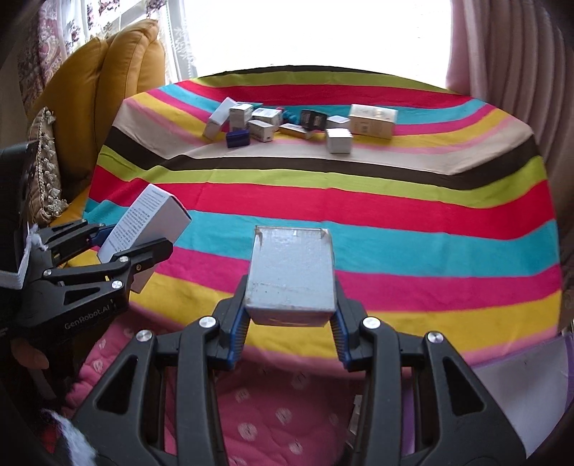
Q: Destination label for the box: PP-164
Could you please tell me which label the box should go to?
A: PP-164
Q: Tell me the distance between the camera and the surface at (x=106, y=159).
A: around 32.5 cm
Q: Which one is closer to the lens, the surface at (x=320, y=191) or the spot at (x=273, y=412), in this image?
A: the spot at (x=273, y=412)
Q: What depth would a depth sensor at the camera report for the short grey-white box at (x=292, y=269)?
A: around 10.1 cm
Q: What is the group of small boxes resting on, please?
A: A striped tablecloth
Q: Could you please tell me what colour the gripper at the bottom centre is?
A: Black
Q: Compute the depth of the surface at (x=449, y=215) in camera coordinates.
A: around 25.5 cm
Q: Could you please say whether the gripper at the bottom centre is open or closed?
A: Closed around a box
